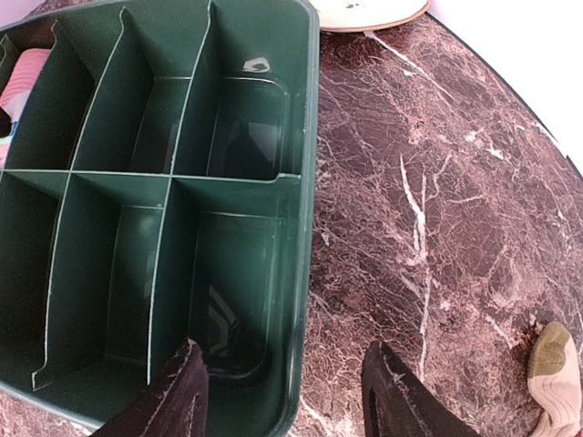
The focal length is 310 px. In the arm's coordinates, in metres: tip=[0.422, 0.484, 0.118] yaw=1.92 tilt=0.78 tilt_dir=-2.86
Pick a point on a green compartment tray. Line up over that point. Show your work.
Green compartment tray: at (157, 177)
Spot straight below the gripper: (282, 370)
Error right in the image ≈ -0.058 m
Error up in the image ≈ 0.082 m
Image right, in the arm's axes = (cos(yaw), sin(yaw)) = (cos(1.92), sin(1.92)) = (-0.342, 0.940)
Image up, in the arm's axes = (-sin(yaw), cos(yaw)) = (-0.940, -0.342)
Move = error right × image right + error up × image up = -0.058 × (-0.342, 0.940) + 0.082 × (-0.940, -0.342) = (-0.057, -0.083) m
New position = tip + move = (0.422, 0.484) + (-0.057, -0.083) = (0.365, 0.401) m
Distance to move = √((-0.057)² + (-0.083)²) = 0.101 m
Lined up before moving (within 0.02 m)? 0.101 ≥ 0.02, so no
